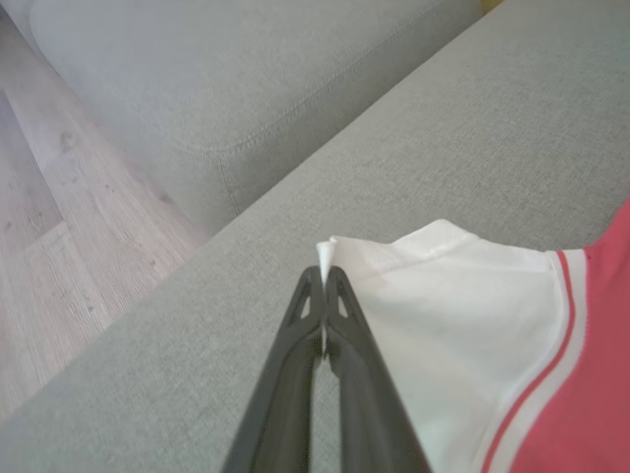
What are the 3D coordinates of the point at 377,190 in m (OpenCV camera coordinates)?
(0.046, -0.034, 0.238)

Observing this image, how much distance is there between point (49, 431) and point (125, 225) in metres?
0.714

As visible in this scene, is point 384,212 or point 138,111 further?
point 138,111

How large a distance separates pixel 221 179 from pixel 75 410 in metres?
0.259

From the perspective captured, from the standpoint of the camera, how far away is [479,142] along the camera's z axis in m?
0.238

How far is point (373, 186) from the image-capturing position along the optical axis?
0.791 ft

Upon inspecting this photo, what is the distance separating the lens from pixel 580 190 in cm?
19.5

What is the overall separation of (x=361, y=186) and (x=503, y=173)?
9.8 centimetres

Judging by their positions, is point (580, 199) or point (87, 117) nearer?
point (580, 199)

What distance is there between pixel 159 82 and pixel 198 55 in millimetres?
65

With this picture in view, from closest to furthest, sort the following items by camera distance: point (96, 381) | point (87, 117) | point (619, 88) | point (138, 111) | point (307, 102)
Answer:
point (96, 381), point (619, 88), point (307, 102), point (138, 111), point (87, 117)

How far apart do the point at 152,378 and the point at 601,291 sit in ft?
0.833

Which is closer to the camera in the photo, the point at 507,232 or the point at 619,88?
the point at 507,232

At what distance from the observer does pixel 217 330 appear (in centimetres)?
20.3

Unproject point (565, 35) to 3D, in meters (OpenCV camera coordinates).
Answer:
(0.239, -0.193, 0.295)

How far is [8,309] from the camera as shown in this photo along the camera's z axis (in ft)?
2.454

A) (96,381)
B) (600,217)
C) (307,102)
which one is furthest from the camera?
(307,102)

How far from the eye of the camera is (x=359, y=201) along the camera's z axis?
0.236 metres

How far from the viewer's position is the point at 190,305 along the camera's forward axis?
22.5 cm

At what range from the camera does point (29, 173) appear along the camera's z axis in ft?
3.406

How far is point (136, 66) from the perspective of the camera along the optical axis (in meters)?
0.485

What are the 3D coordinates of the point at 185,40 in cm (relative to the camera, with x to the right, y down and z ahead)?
(-18.9, -28.7, 47.6)

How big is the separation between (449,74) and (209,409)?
33.8 centimetres
